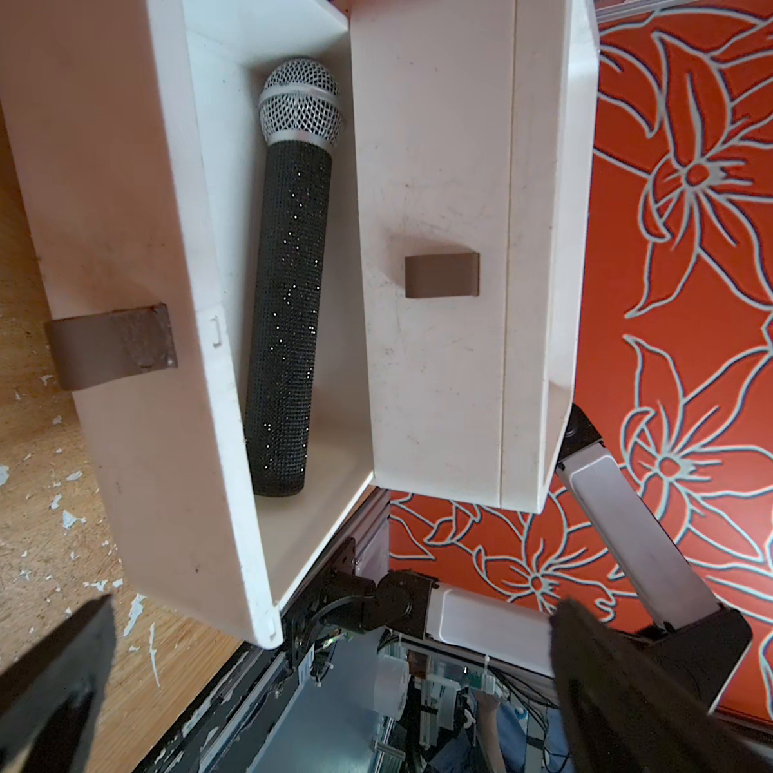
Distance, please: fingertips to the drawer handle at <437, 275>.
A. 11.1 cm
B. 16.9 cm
B
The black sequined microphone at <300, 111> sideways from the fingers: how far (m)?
left 0.013 m
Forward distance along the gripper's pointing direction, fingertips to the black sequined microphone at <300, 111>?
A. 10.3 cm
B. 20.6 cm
B
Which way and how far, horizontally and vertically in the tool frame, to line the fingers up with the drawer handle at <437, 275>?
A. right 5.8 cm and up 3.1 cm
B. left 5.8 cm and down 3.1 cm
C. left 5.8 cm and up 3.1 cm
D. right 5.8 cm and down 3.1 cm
A
